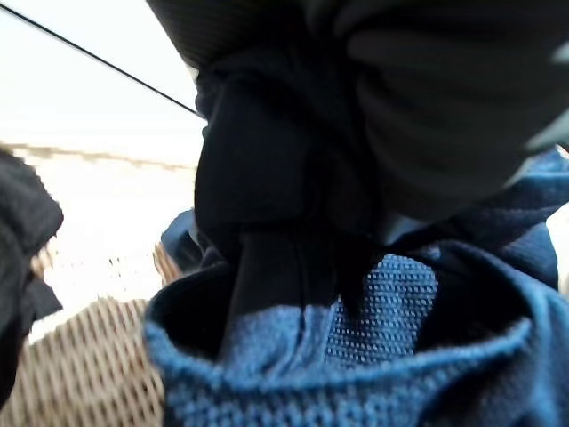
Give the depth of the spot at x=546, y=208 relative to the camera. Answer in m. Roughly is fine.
about 0.08 meters
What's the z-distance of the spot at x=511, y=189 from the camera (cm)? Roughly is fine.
about 8 centimeters
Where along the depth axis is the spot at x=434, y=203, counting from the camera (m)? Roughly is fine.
about 0.07 meters
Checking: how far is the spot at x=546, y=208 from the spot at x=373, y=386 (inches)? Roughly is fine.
about 3 inches
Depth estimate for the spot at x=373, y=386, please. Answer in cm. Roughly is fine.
about 6 centimeters
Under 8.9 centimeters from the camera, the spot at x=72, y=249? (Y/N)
N
